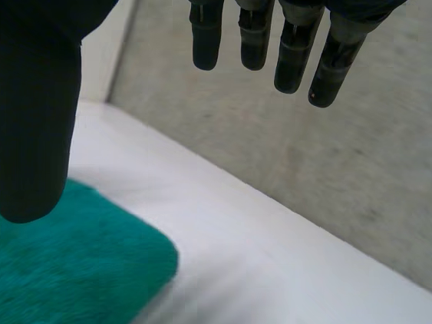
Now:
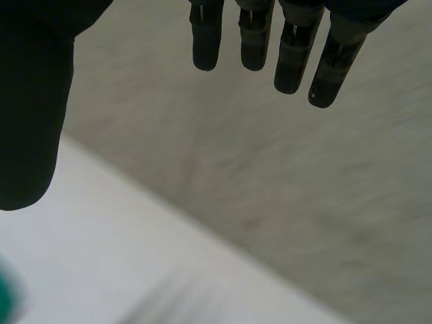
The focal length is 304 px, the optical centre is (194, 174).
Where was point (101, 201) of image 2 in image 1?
[209, 190]
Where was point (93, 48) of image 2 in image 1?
[191, 48]
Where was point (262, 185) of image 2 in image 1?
[382, 173]
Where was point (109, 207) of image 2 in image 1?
[218, 196]
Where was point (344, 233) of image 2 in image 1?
out of view
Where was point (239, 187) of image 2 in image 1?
[352, 176]
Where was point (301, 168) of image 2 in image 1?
out of view
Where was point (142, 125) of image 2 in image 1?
[242, 118]
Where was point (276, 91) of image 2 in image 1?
[397, 67]
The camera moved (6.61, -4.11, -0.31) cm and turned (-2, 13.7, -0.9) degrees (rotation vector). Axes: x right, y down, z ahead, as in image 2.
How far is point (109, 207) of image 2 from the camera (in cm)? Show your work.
Match in image 1: (218, 196)
Lens distortion: small
Without the rotation = (218, 196) rotated by (2, -13.7, 0.9) degrees = (145, 185)
Shift in x = 145 - 109 = 36 px
Pixels from centre = 145 - 194 = -49 px
Depth = (focal length * move right - pixels from centre * move ahead) / shift = (304 * 6.61 - (-49) * (-0.31)) / 36 = (2009.44 - 15.19) / 36 = 1994.25 / 36 = 55.4 cm
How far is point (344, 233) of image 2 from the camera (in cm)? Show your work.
Match in image 1: out of view, so can't triangulate
Depth ≈ 57.9 cm
